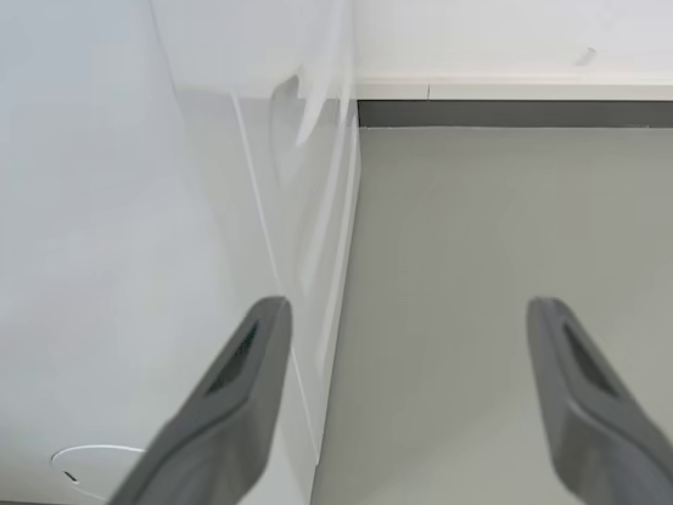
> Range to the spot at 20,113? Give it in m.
0.221 metres.
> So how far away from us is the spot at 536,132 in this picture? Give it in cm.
85.4 centimetres.
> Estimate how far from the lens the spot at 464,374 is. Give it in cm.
57.4 centimetres.
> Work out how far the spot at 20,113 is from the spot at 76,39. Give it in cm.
4.1 centimetres.
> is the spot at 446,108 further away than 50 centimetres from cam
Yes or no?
Yes.
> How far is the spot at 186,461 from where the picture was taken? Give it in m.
0.078 metres.
